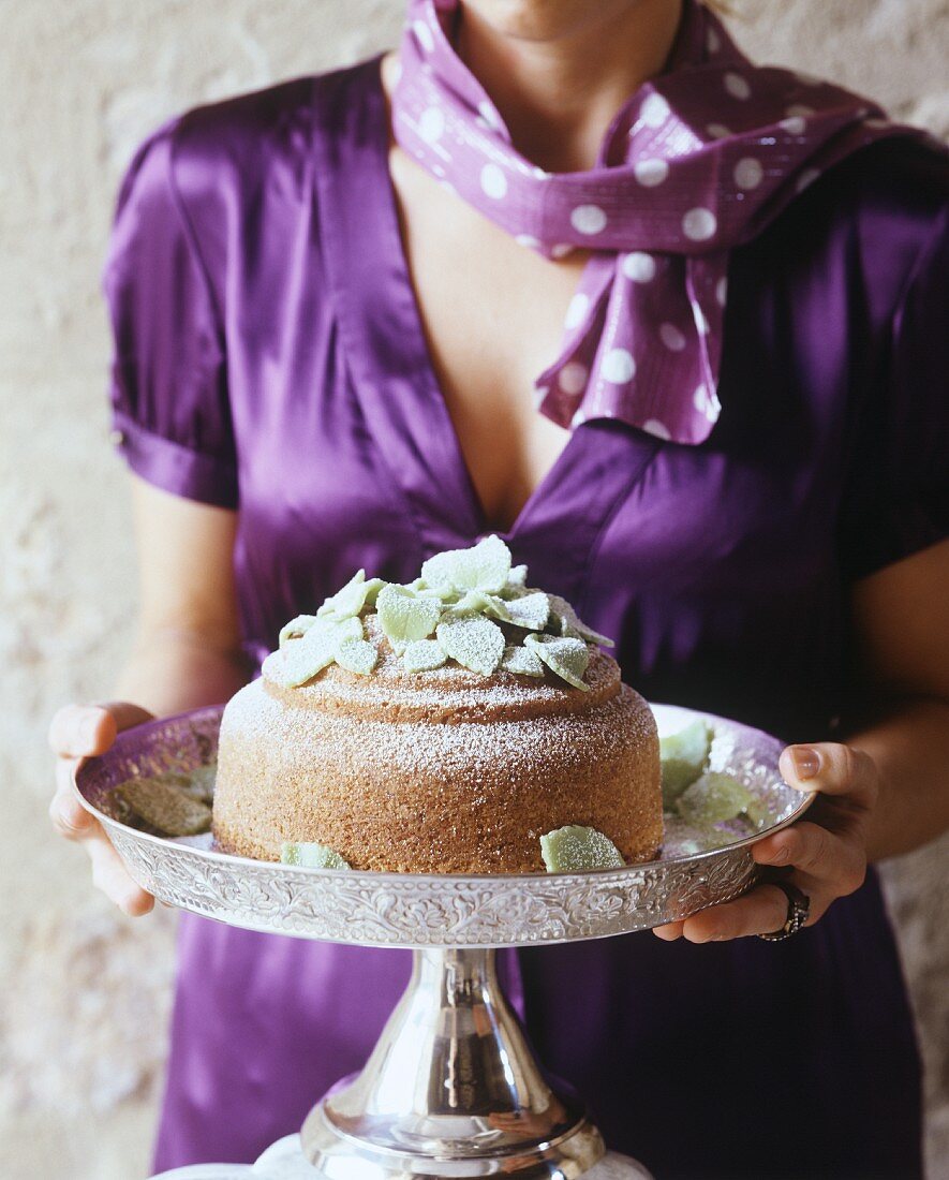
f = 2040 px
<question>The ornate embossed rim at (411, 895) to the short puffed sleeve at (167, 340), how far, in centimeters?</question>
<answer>About 48.0 centimeters apart.</answer>
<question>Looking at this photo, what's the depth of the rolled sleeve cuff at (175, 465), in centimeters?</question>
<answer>Estimated at 112.9 centimeters.</answer>
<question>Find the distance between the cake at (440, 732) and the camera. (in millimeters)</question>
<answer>Roughly 837 millimeters from the viewpoint.</answer>
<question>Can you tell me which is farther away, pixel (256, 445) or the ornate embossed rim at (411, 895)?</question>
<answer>The more distant is pixel (256, 445).</answer>
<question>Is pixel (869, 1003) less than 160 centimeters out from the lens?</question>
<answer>Yes</answer>
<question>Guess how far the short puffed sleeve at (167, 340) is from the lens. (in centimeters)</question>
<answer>Somewhere near 113.6 centimeters.</answer>
